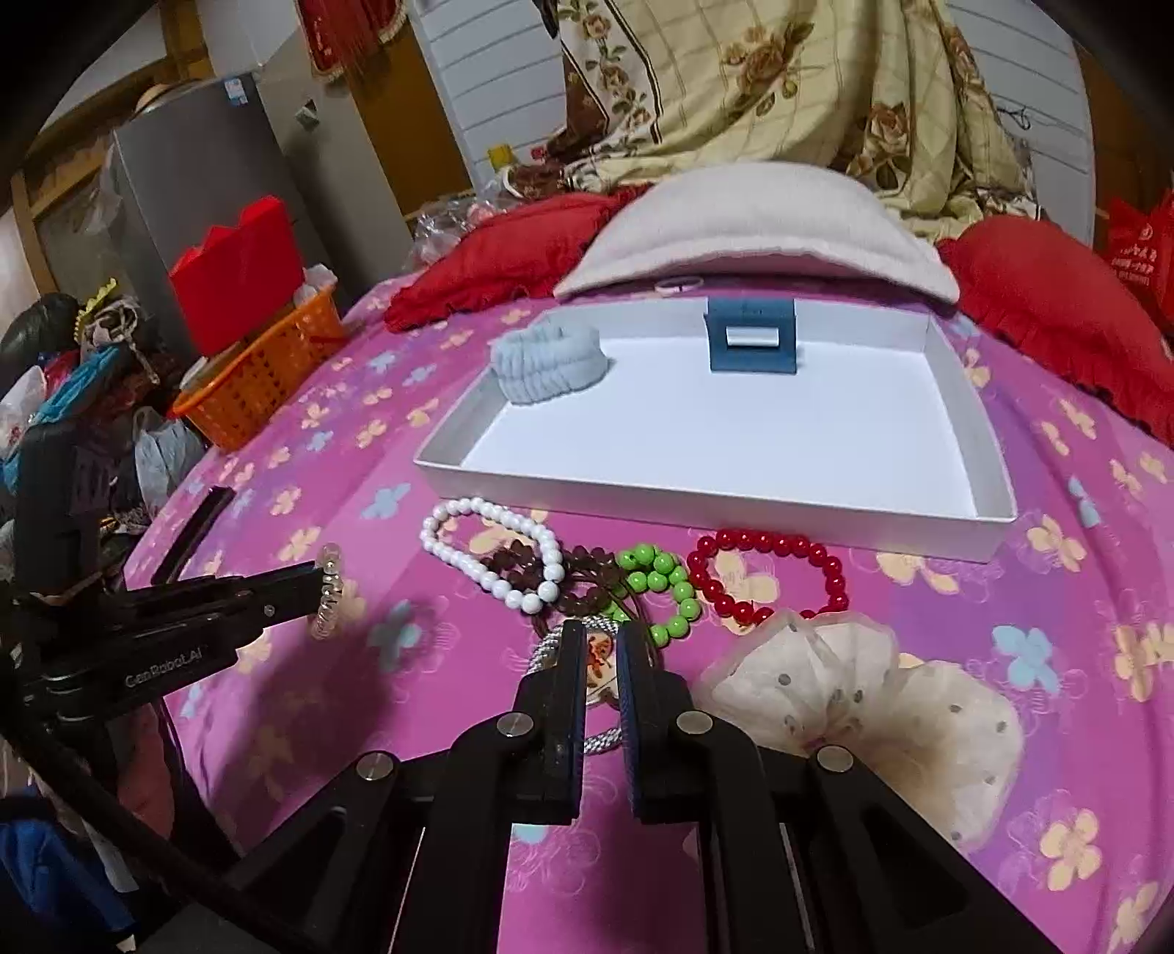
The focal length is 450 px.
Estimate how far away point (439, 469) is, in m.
0.264
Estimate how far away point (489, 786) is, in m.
0.060
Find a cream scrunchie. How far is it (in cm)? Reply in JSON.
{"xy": [866, 705], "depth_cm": 12.3}
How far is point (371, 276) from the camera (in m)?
1.506
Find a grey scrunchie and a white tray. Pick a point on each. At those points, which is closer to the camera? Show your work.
Grey scrunchie: pixel (547, 364), depth: about 31.8 cm
White tray: pixel (661, 500), depth: about 21.2 cm
Depths: 21.2 < 31.8
Closer to the camera: white tray
